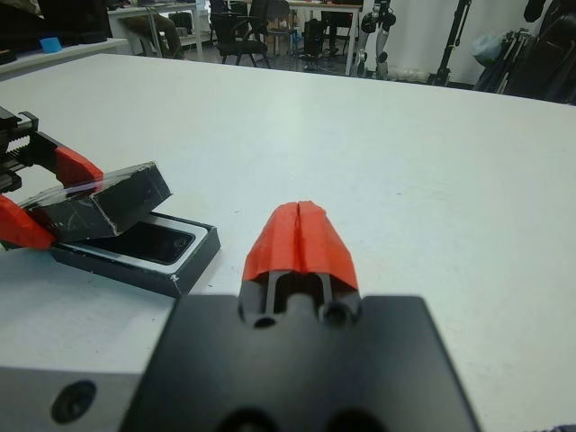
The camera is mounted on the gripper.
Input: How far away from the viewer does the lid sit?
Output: It's 5.7 in away.
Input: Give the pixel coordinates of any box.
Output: (195, 261)
